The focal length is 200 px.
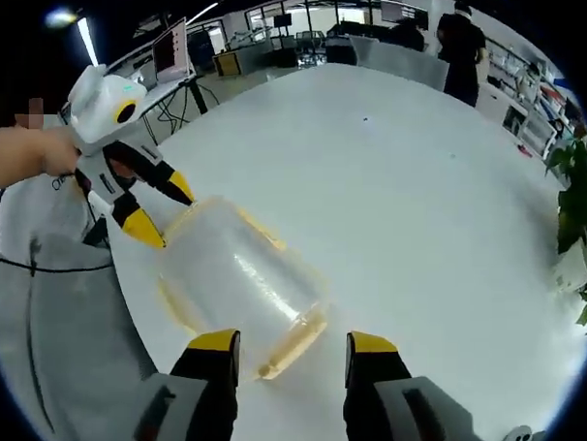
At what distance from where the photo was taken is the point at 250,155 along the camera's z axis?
14.66 inches

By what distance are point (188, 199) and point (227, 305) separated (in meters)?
0.136

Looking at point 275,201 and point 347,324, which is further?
point 275,201

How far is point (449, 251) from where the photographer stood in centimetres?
20.9

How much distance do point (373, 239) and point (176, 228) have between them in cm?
29.4

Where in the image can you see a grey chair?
(65,326)

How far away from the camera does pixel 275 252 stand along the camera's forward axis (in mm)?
246

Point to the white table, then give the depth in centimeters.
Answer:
[414, 179], 28.6 centimeters

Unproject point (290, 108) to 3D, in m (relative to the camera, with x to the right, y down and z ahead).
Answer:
(-0.008, -0.300, 0.484)

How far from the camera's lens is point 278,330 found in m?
0.191

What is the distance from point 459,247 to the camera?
20.9cm

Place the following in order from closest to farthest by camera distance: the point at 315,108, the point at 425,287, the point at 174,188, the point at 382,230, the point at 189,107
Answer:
the point at 425,287, the point at 174,188, the point at 382,230, the point at 315,108, the point at 189,107

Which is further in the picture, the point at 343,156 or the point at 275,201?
the point at 343,156

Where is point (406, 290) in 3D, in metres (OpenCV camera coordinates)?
(0.127, 0.076, 0.194)

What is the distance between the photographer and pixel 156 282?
242mm

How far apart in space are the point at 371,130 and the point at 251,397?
485mm

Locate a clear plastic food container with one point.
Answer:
[235,270]

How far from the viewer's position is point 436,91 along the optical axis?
1.842 ft

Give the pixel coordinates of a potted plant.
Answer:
(578, 208)

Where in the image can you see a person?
[459, 34]

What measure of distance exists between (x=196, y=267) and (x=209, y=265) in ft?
0.071

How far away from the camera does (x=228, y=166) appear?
0.365 meters
